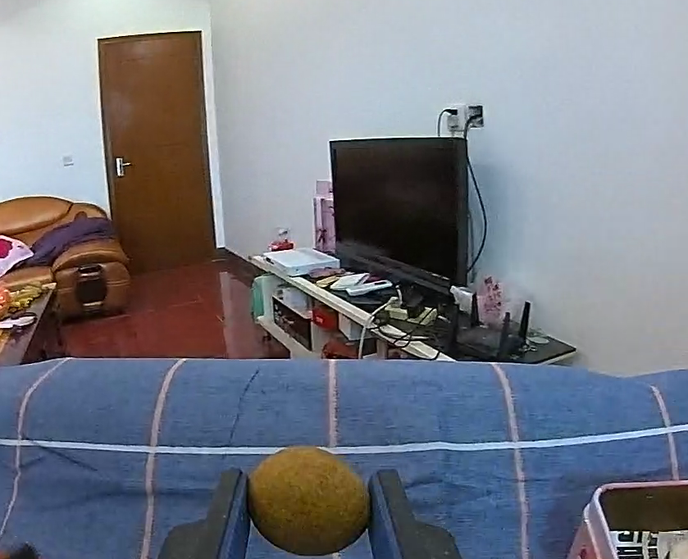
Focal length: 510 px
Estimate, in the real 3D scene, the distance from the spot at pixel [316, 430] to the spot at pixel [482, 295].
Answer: 1224 millimetres
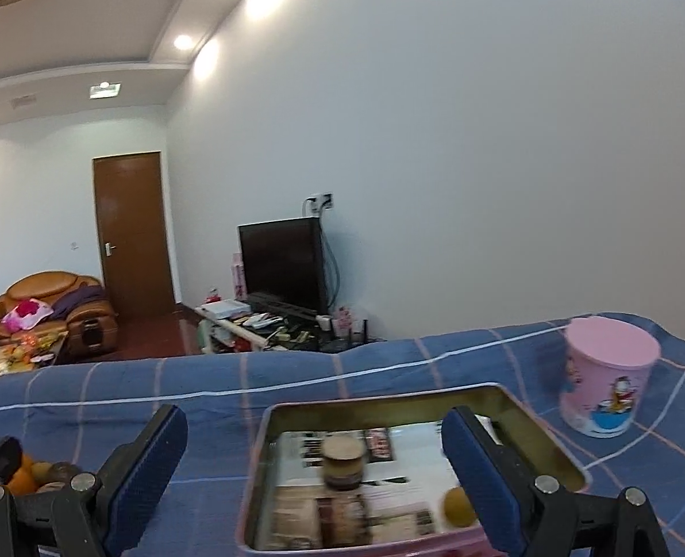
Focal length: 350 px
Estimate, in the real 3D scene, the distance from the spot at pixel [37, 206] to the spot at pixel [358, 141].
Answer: 3763 millimetres
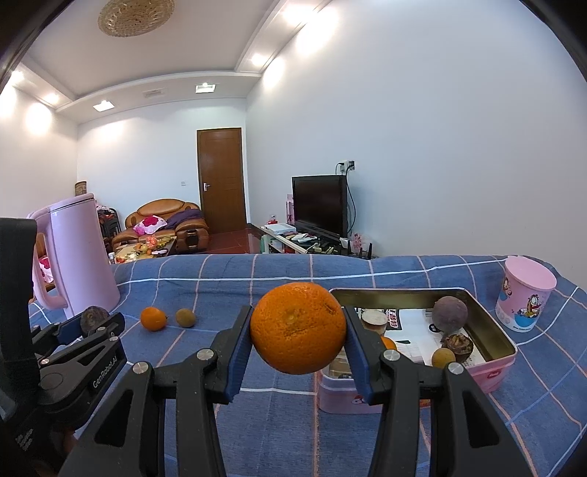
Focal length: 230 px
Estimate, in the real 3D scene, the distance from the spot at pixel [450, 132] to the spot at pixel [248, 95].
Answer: 3989 millimetres
